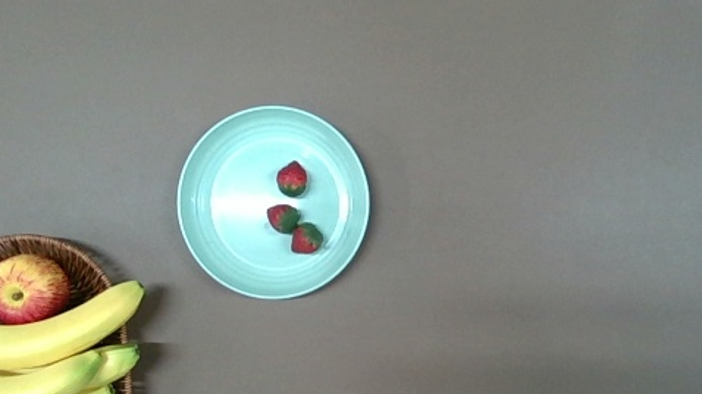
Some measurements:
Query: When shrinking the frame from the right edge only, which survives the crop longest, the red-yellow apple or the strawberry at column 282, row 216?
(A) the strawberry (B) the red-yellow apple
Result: B
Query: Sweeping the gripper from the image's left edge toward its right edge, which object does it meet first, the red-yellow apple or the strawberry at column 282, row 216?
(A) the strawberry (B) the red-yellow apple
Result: B
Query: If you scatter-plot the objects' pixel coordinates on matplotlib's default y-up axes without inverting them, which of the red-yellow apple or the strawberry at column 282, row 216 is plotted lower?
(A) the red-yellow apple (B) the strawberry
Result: B
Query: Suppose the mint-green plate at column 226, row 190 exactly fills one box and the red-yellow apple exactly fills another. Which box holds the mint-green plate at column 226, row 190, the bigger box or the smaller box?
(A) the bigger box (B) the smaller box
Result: A
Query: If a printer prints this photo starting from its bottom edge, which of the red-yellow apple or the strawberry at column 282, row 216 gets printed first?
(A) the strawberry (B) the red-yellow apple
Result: B
